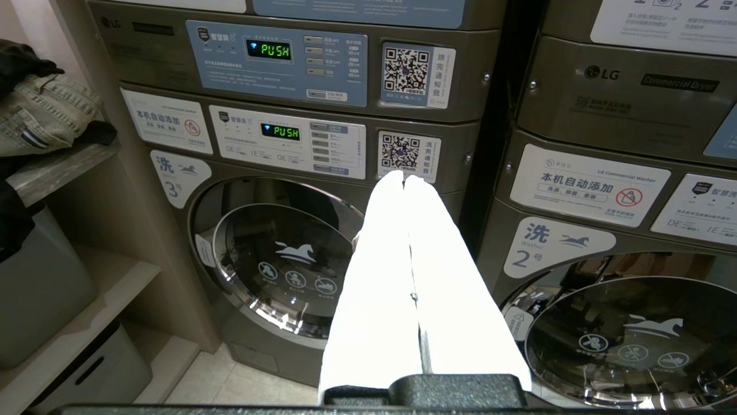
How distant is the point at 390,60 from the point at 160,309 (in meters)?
1.129

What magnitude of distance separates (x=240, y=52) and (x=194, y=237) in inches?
20.10

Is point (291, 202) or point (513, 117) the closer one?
point (513, 117)

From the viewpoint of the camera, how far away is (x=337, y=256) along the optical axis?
816mm

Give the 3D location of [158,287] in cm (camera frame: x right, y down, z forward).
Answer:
(-63.4, 23.0, 114.3)

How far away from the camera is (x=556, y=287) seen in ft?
2.327

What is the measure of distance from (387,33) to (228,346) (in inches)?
44.63

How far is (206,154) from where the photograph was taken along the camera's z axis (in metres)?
0.719

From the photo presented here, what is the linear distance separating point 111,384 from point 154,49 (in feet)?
3.221

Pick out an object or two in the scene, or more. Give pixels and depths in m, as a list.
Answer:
- clothes (40,113): 0.647 m

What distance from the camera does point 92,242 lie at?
42.37 inches

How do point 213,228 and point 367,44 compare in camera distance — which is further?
point 213,228

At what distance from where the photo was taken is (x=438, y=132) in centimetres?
58.3

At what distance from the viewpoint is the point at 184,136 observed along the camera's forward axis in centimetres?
70.7

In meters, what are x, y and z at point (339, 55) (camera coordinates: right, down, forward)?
(-0.041, -0.220, 0.537)

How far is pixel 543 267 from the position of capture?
68.0 cm

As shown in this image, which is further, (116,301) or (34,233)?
(116,301)

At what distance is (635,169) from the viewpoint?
0.523 meters
